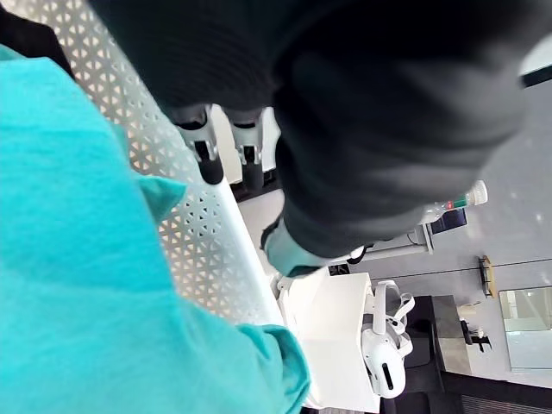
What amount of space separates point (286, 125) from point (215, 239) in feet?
0.46

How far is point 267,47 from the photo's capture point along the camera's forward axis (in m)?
0.06

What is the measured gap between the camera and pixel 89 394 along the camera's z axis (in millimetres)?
65

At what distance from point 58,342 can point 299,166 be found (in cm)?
8.2

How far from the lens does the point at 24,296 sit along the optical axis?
75 millimetres

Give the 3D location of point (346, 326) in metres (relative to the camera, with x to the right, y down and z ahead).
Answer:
(0.123, 0.214, 0.502)

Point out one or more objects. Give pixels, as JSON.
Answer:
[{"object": "white basket", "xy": [202, 237]}]

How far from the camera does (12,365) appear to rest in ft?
0.20

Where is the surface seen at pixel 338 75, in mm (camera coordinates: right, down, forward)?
(12, -31, 57)

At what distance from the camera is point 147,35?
2.62 inches

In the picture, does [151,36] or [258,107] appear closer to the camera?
[151,36]

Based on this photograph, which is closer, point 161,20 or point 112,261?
point 161,20

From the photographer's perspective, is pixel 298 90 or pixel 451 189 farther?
pixel 451 189

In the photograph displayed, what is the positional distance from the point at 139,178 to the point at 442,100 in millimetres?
146

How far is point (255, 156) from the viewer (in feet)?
0.47

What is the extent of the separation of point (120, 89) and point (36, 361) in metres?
0.16

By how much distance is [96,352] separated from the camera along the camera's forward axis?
7.1 cm

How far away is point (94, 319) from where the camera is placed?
7.7cm
